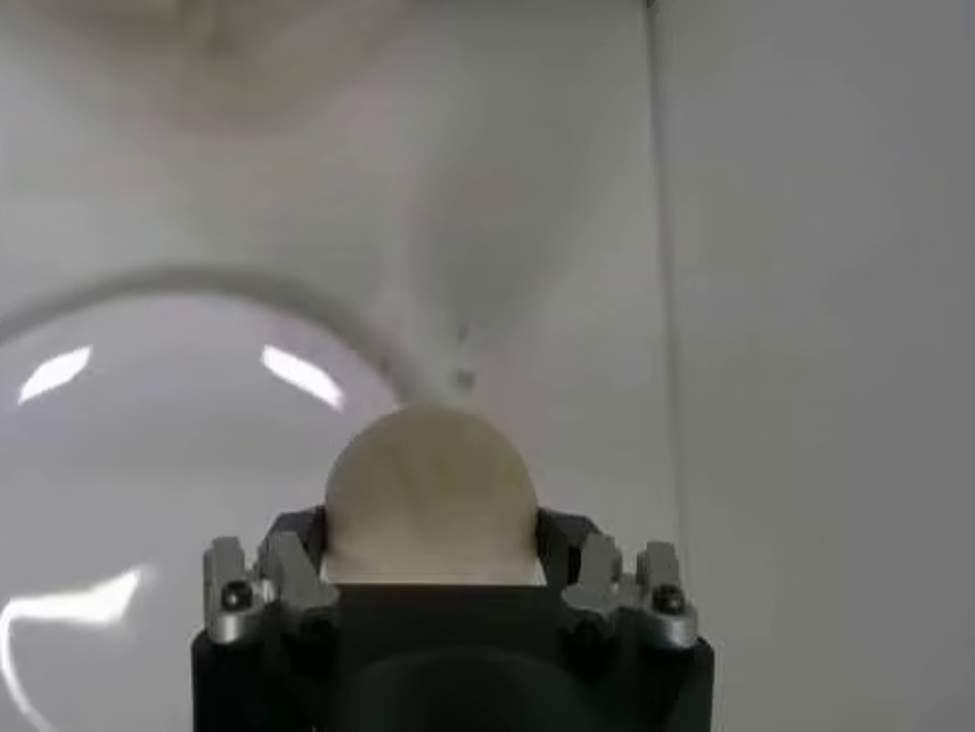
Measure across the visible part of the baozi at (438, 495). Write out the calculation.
True size ≈ 7.1 cm
Edge pixels: (325, 495), (534, 495)
Apparent size = 534 − 325 = 209 px
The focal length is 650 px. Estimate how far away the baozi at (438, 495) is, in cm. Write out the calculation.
Depth = focal length × true size ÷ apparent size = 650 × 7.1 ÷ 209 = 22.1 cm
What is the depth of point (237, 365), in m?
0.371
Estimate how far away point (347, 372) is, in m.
0.376
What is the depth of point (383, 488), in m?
0.218
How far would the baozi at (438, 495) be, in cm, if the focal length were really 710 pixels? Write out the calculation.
Depth = focal length × true size ÷ apparent size = 710 × 7.1 ÷ 209 = 24.1 cm
